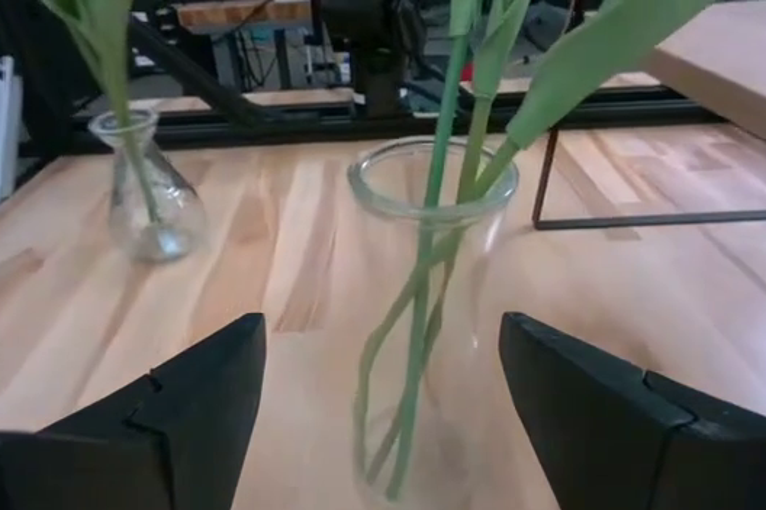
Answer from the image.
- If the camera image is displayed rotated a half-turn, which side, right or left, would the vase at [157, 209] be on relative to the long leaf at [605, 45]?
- Right
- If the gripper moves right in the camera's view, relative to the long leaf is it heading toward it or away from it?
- Toward it
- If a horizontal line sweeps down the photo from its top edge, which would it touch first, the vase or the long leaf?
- The long leaf
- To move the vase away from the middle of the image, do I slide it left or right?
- Left
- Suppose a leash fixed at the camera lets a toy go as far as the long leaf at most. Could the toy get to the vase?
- No
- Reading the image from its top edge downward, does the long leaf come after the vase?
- No
